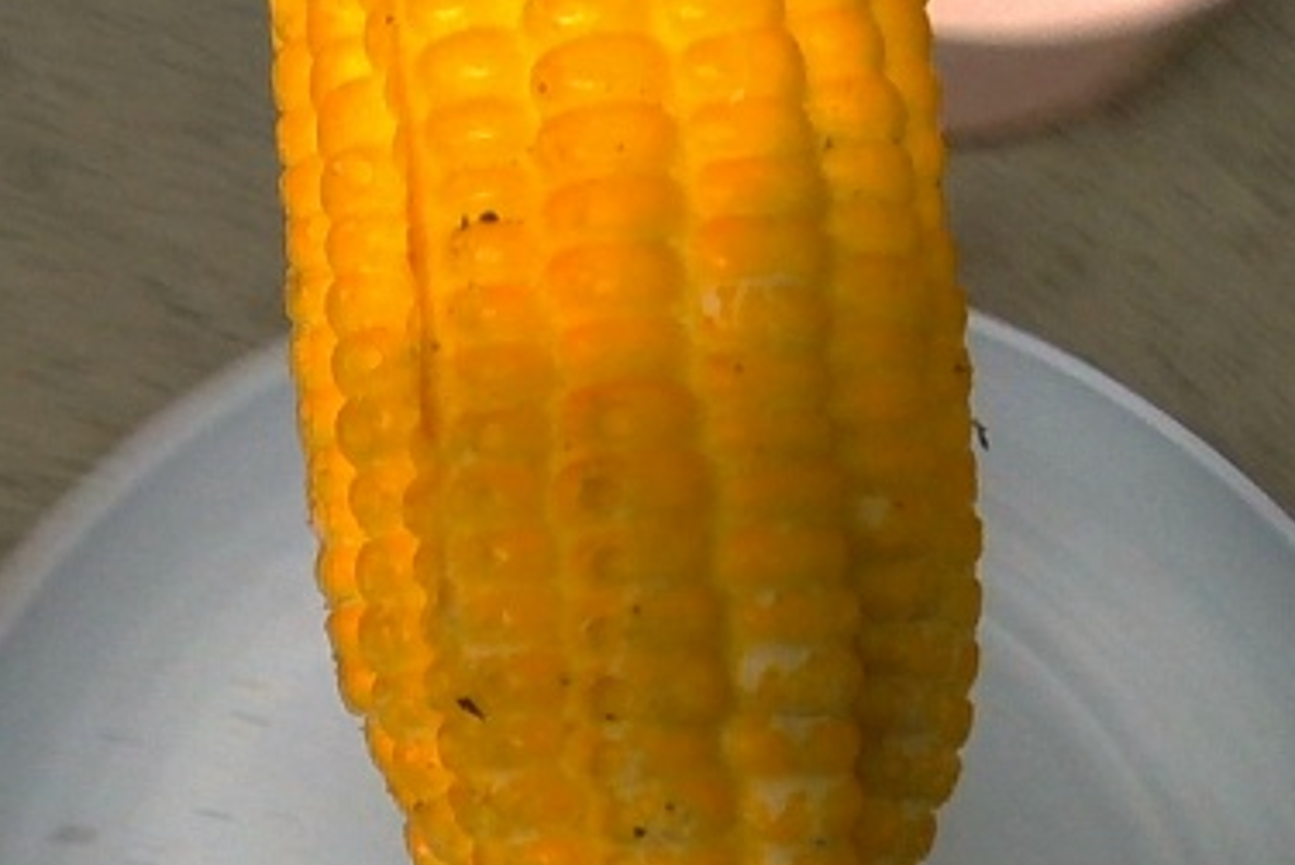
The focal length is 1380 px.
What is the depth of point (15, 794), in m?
0.195
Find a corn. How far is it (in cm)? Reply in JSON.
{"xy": [628, 304], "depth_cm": 7.9}
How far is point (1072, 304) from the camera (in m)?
0.236
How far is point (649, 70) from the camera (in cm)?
8.1
